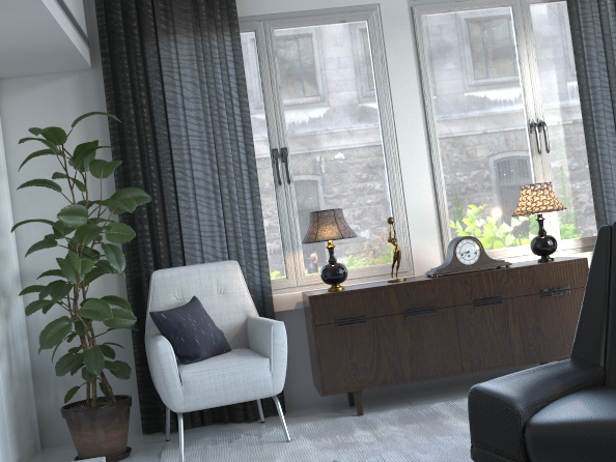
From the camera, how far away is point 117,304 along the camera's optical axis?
14.5 feet

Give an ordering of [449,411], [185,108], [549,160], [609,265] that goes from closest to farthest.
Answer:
1. [609,265]
2. [449,411]
3. [185,108]
4. [549,160]

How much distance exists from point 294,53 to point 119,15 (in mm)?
918

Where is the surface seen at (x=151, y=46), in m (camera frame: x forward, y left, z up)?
(4.68, 0.79, 0.94)

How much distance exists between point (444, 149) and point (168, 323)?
180 cm

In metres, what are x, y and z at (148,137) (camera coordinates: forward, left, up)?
(4.66, 0.80, 0.47)

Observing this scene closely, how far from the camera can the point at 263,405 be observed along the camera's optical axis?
4.69 meters

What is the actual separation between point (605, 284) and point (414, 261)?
7.07 feet

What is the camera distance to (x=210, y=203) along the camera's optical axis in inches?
184

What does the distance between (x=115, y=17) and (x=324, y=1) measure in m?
1.09

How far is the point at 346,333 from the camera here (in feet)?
14.4

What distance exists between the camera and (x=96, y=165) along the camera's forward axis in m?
4.08

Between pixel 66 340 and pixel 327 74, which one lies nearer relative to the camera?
pixel 66 340

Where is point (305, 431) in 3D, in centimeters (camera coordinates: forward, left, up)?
(424, 1, -92)

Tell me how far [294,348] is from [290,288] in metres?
0.32

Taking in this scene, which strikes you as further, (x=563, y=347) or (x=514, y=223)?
(x=514, y=223)

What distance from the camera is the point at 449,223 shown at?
16.2 ft

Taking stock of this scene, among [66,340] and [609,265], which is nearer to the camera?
[609,265]

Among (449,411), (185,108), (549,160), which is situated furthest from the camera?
(549,160)

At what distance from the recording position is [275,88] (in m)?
4.86

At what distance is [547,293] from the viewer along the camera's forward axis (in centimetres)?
448

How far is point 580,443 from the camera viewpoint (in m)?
2.23

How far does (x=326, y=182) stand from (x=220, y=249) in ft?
2.25
